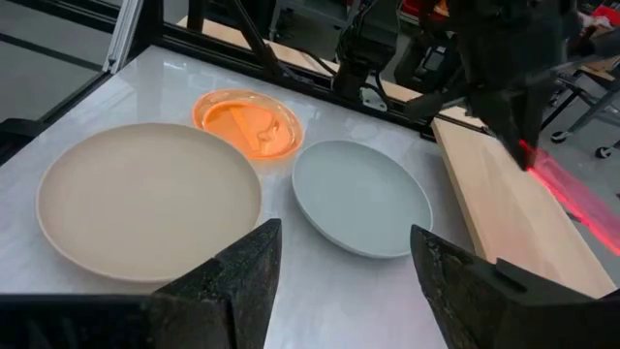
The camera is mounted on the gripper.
Toward the orange plate located at (239, 114) in the image: is the beige plate located at (149, 195) moved up or down?
=> up
Lateral avoidance of the beige plate located at (149, 195): which direction should the gripper move?
=> right
Relative to the camera, is the orange plate located at (239, 114) closer or farther than the beige plate located at (149, 195)?
=> farther
Is the orange plate located at (239, 114) positioned on the left of my jaws? Yes or no?
=> yes
